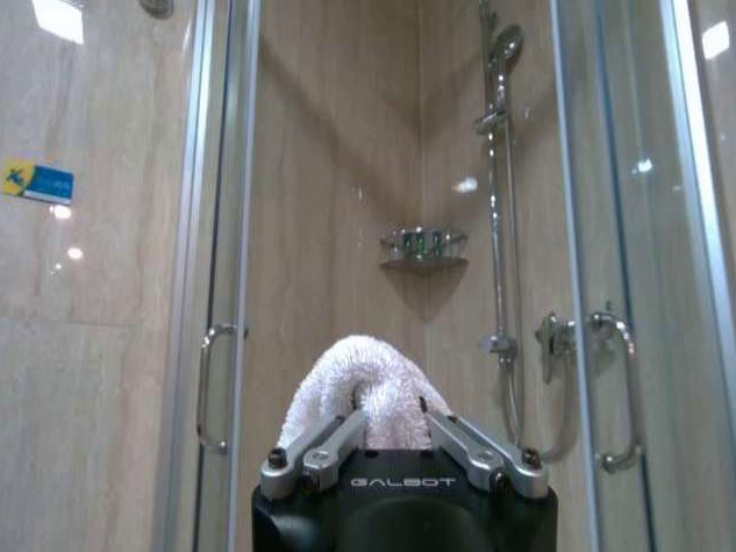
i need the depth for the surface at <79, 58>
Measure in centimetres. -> Approx. 95.6 cm
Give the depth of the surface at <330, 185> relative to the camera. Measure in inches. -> Approx. 51.9 in
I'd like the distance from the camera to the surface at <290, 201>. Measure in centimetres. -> Approx. 122.6 cm
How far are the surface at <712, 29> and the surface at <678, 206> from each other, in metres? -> Approx. 0.262 m
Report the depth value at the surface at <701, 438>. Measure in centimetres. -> Approx. 70.1 cm
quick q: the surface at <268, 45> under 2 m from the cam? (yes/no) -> Yes
